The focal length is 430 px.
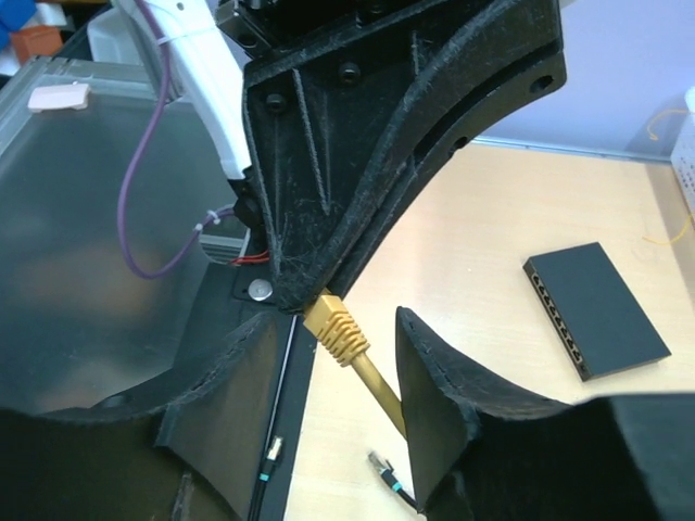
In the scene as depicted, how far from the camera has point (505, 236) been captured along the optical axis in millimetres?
588

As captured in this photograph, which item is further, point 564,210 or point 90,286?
point 564,210

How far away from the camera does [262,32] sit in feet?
0.46

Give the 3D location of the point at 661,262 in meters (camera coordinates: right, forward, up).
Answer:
(0.417, 0.567, 0.002)

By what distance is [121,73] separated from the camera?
748 mm

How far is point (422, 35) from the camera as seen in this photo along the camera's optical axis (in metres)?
0.13

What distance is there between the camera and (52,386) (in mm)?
469

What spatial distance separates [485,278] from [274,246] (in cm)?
44.7

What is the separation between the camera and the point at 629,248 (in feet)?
1.90

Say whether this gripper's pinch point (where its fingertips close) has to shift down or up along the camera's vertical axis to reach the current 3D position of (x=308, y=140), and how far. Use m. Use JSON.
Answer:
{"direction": "up", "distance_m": 0.061}

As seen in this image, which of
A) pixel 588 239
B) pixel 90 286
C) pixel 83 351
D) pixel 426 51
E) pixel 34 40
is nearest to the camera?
pixel 426 51

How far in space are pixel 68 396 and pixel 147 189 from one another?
0.978 feet

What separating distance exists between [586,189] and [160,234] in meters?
0.62

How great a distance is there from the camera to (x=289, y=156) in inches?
6.14

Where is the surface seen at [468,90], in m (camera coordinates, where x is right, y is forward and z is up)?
(0.037, 0.132, 0.054)

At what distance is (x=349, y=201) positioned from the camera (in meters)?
0.14

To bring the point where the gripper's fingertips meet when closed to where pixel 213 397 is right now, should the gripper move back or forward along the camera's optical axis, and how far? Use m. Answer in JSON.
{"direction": "back", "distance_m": 0.072}

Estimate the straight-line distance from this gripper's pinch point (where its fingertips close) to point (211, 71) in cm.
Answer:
33.4

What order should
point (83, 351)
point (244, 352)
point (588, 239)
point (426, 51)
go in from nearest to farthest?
1. point (244, 352)
2. point (426, 51)
3. point (83, 351)
4. point (588, 239)

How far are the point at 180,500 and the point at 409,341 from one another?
0.06 m

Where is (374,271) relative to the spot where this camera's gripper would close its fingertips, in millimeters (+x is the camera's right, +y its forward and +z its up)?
(36, 405, 8)

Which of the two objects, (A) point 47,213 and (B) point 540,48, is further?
(A) point 47,213

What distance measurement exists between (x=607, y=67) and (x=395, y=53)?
2.045 ft

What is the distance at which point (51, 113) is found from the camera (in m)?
0.70

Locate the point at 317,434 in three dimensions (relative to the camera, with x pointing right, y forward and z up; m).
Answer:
(-0.034, 0.451, -0.180)
